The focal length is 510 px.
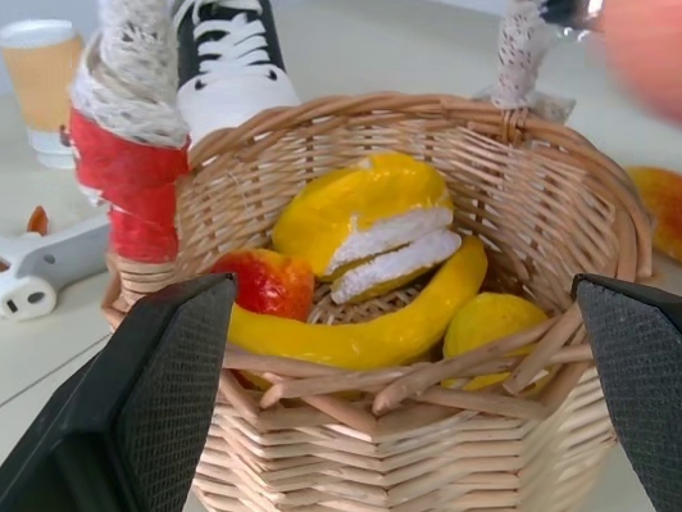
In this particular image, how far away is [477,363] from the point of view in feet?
0.40

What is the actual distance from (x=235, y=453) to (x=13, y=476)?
0.318 feet

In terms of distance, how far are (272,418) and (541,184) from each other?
0.17 m

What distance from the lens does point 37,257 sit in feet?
0.98

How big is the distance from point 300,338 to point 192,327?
123mm

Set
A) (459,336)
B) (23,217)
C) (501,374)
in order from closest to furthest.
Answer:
(501,374) < (459,336) < (23,217)

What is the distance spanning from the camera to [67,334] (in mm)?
283

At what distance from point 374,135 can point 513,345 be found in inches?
6.89

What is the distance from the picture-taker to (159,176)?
4.51 inches

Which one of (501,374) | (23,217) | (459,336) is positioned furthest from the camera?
(23,217)

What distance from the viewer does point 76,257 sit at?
1.011 ft

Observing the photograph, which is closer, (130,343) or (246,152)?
(130,343)

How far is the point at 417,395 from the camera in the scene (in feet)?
0.40

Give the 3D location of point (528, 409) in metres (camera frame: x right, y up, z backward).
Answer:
(0.045, -0.037, -0.120)

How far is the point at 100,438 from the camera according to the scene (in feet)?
0.19

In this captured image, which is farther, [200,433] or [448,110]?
[448,110]

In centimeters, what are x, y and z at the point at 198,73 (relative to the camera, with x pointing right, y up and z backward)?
(-10.8, 13.8, -38.5)

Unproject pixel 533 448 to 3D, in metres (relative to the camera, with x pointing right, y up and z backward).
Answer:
(0.053, -0.053, -0.136)

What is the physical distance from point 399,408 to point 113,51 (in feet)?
0.33

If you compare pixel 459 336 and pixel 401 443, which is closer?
pixel 401 443

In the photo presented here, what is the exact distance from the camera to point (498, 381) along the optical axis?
12.4 centimetres

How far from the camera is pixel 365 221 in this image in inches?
10.12

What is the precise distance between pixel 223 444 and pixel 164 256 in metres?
0.06
